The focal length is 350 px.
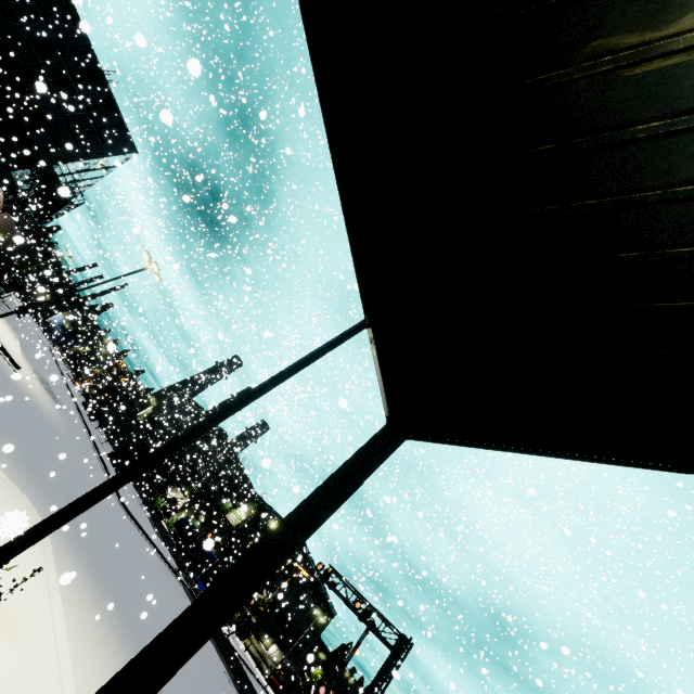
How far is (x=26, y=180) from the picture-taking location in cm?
3253

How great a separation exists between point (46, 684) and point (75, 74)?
129 ft

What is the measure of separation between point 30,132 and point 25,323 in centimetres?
3402

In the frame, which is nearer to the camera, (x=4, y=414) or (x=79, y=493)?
(x=4, y=414)

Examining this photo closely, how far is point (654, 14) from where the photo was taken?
2.28 meters

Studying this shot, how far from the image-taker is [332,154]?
11.7 feet

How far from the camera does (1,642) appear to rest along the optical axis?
4.68 metres

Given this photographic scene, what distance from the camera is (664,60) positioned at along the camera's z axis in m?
2.36

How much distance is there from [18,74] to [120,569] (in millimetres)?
31891

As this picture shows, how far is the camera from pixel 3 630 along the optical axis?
16.0ft

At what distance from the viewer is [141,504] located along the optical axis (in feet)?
125

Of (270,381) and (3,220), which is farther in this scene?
(3,220)

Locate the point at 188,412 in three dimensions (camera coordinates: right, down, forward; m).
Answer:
(-32.65, 13.48, 71.31)

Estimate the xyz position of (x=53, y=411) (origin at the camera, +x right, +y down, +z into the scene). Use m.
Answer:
(-19.72, 4.34, 23.33)

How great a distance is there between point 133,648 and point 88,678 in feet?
13.4

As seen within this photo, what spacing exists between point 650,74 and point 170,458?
6898 centimetres

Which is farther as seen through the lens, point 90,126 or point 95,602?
point 90,126

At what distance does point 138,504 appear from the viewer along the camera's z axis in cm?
3697

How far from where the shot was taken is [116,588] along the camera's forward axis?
1210cm

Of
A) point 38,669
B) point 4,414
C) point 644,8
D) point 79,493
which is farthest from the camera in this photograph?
point 79,493

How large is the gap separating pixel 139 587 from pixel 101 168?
3939 centimetres

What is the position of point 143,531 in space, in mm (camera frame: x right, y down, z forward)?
(-15353, 13961, 26203)

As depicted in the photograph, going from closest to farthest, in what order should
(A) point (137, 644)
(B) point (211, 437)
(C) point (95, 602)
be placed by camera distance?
(C) point (95, 602) < (A) point (137, 644) < (B) point (211, 437)
